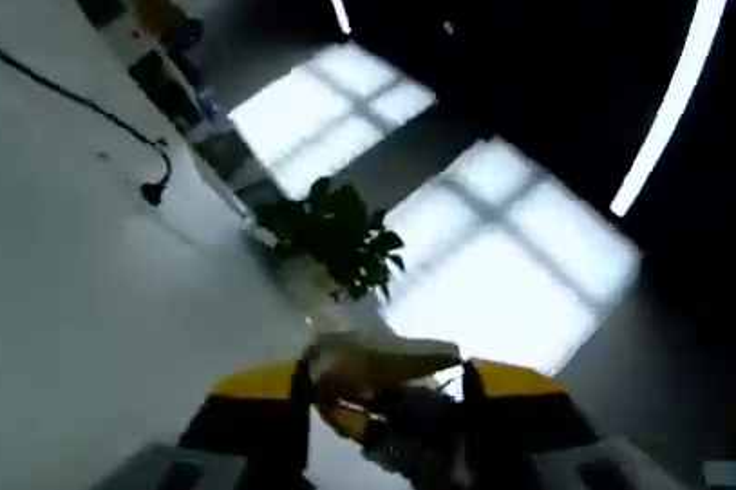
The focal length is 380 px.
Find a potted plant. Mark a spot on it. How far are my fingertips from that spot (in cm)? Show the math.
Where the fingertips would meet: at (380, 341), depth ≈ 12.4 cm
Potted plant: at (337, 237), depth ≈ 105.8 cm
Ahead = object depth - fingertip depth = 105.8 - 12.4 = 93.4 cm
Right of the fingertips ≈ -14.1 cm
Down from the fingertips ≈ 7.0 cm
Distance = sqrt(ahead^2 + right^2 + down^2) = sqrt(93.4^2 + (-14.1)^2 + 7.0^2) = 94.7 cm
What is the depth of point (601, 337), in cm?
221.5
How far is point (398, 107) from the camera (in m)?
3.685
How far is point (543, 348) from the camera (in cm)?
227.4
